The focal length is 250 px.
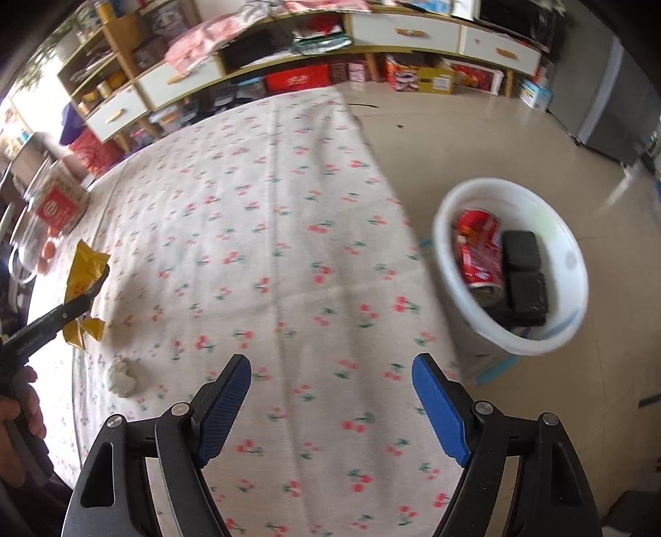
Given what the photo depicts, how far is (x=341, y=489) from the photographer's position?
132 millimetres

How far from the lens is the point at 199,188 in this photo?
0.248 meters

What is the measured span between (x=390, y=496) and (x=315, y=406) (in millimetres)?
86

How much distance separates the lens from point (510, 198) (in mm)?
230

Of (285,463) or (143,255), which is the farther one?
(143,255)

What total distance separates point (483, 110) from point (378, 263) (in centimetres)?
113.2

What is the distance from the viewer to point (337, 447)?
0.145 meters

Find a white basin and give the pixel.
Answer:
(578, 264)

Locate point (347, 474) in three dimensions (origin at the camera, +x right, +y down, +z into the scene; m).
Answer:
(0.010, 0.121, 0.137)

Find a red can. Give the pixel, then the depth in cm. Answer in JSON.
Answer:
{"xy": [479, 248], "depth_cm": 20.6}

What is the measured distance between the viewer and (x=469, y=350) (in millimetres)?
255

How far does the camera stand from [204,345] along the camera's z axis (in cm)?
18.1

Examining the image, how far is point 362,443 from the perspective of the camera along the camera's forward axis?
14.5 centimetres

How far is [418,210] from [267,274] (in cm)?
50.2

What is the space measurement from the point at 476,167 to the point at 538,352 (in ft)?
2.272

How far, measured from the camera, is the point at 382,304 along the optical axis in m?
0.182

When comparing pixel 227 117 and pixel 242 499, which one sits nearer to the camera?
pixel 242 499

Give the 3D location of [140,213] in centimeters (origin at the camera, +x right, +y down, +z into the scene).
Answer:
(-25.3, -10.2, 25.5)

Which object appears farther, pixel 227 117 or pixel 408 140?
pixel 408 140
